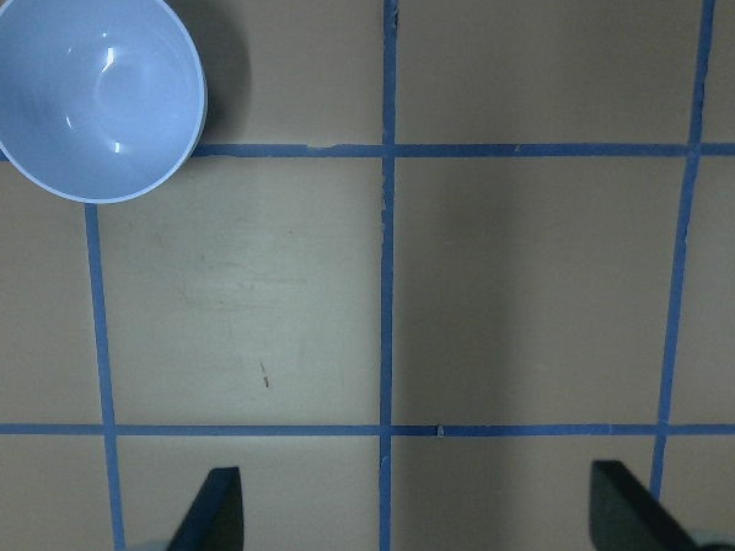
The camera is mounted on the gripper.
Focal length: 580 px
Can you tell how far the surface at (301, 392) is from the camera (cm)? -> 53.1
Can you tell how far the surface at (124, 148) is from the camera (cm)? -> 47.0
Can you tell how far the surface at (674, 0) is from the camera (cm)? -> 43.9
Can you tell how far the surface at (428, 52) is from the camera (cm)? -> 45.1
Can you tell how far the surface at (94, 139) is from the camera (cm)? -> 46.5
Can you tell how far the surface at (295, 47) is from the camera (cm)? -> 45.0
